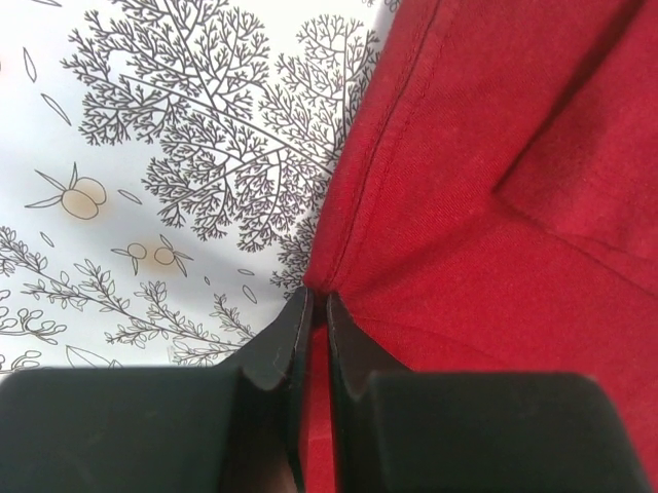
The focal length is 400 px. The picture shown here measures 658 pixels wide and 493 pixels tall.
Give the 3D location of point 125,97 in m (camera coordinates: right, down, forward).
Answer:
(-0.055, -0.044, 0.114)

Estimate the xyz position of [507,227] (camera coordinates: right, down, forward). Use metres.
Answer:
(0.071, -0.009, 0.152)

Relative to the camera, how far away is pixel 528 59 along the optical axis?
0.123m

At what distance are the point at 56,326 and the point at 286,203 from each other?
0.097 meters

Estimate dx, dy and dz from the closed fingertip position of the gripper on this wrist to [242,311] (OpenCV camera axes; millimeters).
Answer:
(-28, 5, 3)

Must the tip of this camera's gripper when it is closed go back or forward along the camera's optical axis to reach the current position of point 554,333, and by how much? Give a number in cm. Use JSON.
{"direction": "forward", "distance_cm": 3.3}

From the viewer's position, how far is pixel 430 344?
17.4 cm

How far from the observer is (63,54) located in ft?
0.351

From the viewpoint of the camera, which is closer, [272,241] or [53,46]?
[53,46]

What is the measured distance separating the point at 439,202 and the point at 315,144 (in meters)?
0.049

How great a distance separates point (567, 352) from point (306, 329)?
5.85 inches

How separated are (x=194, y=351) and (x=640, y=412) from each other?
0.232 meters

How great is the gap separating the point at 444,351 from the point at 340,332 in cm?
9.5

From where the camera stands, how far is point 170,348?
0.516ft

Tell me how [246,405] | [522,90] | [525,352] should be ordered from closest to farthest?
[246,405] → [522,90] → [525,352]

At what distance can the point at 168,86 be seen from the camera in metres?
0.114

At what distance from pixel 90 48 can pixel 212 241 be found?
65 millimetres

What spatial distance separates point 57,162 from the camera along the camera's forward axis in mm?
120

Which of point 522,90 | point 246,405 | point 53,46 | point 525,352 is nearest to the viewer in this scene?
point 246,405

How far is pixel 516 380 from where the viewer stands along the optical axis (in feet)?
0.111

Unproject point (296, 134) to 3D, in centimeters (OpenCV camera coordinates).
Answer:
(-0.7, -3.6, 12.4)

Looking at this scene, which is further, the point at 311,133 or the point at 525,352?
the point at 525,352

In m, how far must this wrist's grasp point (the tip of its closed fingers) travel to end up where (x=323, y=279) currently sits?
0.008

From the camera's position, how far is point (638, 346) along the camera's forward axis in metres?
0.192

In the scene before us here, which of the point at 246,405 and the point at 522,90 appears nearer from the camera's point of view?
the point at 246,405

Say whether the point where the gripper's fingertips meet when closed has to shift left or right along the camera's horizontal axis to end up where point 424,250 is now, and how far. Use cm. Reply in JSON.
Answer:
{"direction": "right", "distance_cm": 4.0}

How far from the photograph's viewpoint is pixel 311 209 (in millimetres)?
136
